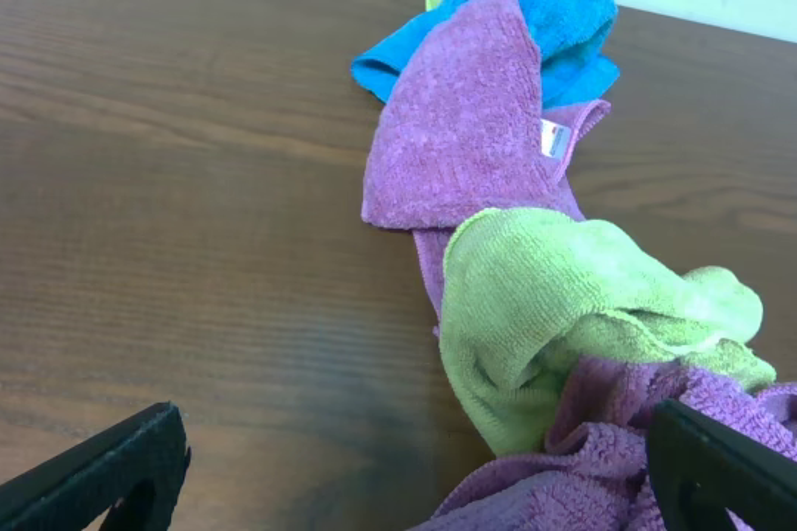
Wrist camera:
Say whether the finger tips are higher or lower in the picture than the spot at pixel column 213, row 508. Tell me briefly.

In the picture, the finger tips appear higher than the spot at pixel column 213, row 508.

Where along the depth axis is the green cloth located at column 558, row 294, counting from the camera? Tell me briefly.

Depth: 0.17 metres.

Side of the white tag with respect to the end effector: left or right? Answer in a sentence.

Pretty sure it's right.

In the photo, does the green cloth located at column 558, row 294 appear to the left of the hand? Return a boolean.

False

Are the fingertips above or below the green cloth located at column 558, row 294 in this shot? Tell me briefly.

The fingertips appear below the green cloth located at column 558, row 294 in the shot.

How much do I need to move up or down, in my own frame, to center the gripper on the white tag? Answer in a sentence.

The white tag is 0.02 metres up.

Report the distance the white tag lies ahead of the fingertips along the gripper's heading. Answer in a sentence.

I'd say 0.23 metres.

